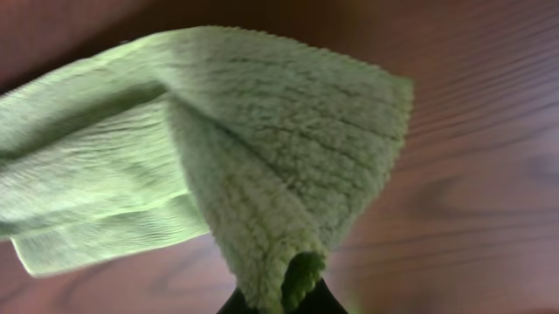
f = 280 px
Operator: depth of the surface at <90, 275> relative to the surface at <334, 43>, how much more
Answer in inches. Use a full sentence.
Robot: The distance from the camera to the surface at <90, 275> exceeds that to the surface at <334, 43> by 3.2 inches.
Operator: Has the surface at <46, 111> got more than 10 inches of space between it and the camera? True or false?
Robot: False
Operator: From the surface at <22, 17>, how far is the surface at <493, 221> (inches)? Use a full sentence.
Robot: The vector from the surface at <22, 17> to the surface at <493, 221> has a length of 13.2 inches.
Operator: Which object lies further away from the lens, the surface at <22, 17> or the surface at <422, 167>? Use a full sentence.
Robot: Of the surface at <22, 17> and the surface at <422, 167>, the one sitting further away is the surface at <422, 167>.
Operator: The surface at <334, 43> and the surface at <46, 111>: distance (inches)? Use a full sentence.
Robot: distance from the surface at <334, 43> to the surface at <46, 111> is roughly 6.8 inches
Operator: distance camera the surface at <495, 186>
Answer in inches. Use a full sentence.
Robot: The distance from the camera to the surface at <495, 186> is 8.0 inches.
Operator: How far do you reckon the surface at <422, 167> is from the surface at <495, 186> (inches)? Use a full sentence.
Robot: The distance from the surface at <422, 167> to the surface at <495, 186> is 2.4 inches.
